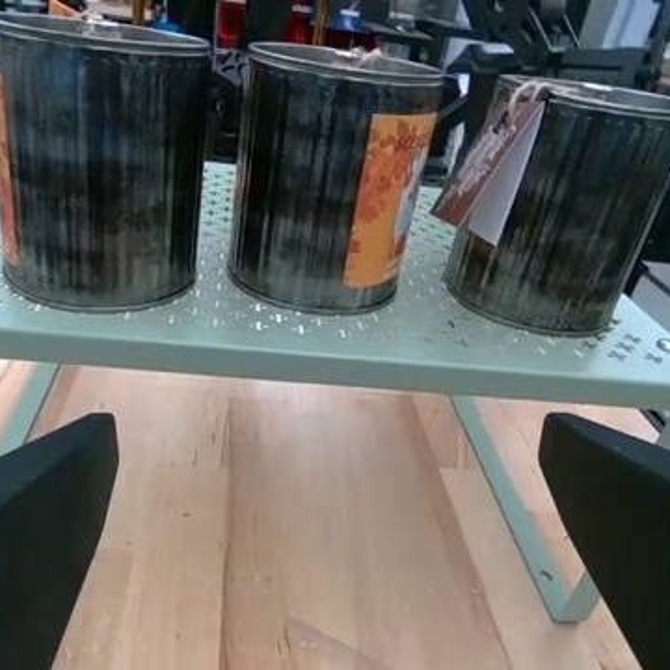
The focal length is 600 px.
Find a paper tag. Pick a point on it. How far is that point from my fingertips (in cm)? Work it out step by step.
Where the fingertips would meet: at (336, 446), depth: about 11.0 cm
Paper tag: at (384, 201), depth: about 22.4 cm
Forward = object depth - fingertip depth = 22.4 - 11.0 = 11.4 cm
Right of the fingertips: about 2.8 cm
Down from the fingertips: about -7.1 cm
Distance = sqrt(forward^2 + right^2 + down^2) = sqrt(11.4^2 + 2.8^2 + (-7.1)^2) = 13.7 cm
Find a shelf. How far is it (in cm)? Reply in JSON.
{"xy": [294, 345], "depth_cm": 22.1}
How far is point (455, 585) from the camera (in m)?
0.336
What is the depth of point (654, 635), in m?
0.081
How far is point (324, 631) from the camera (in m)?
0.299
